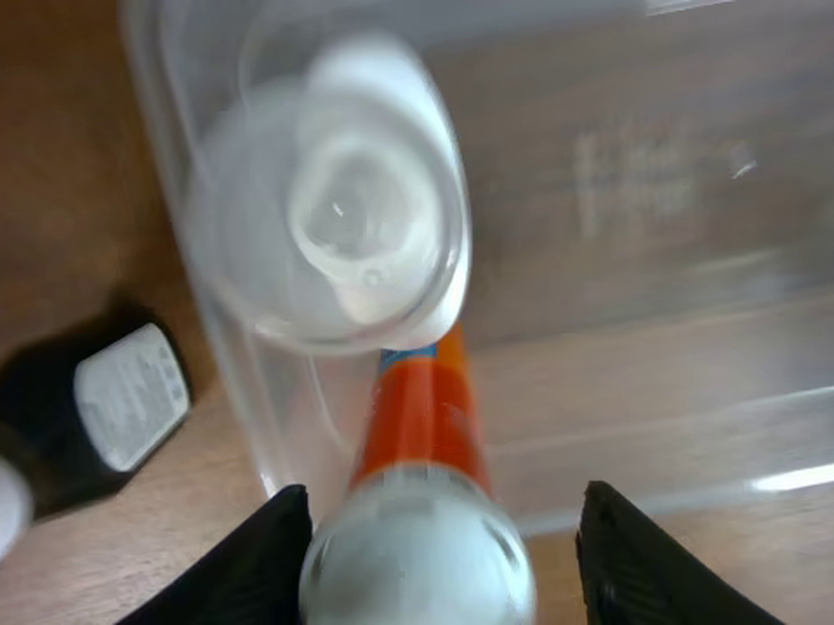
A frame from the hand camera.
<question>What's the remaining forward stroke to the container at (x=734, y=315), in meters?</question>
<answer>0.128 m</answer>
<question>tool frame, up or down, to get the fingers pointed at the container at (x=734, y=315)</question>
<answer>down</answer>
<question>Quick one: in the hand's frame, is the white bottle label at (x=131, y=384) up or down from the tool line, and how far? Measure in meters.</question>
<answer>down: 0.026 m</answer>
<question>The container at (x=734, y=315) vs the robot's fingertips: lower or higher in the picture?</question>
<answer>higher</answer>
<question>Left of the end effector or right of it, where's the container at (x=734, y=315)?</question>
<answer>right</answer>
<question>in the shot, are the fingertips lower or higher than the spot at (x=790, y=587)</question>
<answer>higher</answer>
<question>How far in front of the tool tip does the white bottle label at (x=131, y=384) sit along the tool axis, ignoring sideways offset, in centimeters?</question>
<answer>7.8 cm</answer>
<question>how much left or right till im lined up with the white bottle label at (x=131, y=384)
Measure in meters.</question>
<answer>left: 0.101 m</answer>
